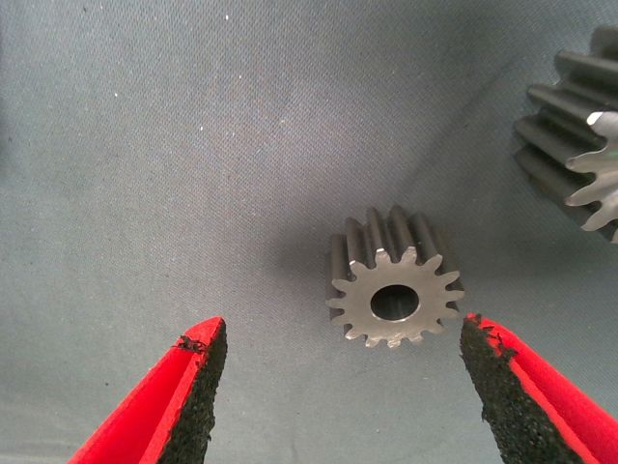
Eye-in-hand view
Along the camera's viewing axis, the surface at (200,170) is 11.6 cm out.
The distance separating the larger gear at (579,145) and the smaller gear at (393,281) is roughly 5.6 cm.
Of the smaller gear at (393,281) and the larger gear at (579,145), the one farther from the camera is the smaller gear.
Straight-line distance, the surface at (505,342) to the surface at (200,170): 9.5 cm.
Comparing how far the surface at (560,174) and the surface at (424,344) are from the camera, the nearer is the surface at (560,174).
